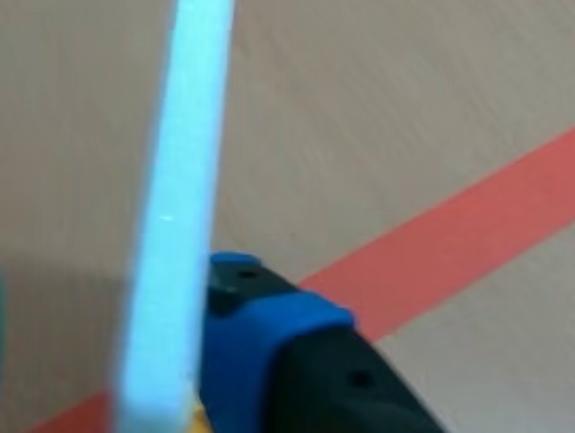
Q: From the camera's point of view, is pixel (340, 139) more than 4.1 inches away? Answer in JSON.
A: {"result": true}
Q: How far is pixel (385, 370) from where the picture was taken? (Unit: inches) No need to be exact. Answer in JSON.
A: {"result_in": 4}
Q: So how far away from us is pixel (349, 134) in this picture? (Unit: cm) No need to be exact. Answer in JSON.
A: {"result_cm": 22}
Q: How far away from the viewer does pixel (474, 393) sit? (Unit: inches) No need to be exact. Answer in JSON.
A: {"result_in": 8}
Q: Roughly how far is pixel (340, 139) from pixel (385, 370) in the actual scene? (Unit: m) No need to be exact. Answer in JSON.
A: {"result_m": 0.13}
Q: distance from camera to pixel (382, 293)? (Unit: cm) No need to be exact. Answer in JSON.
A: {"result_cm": 20}
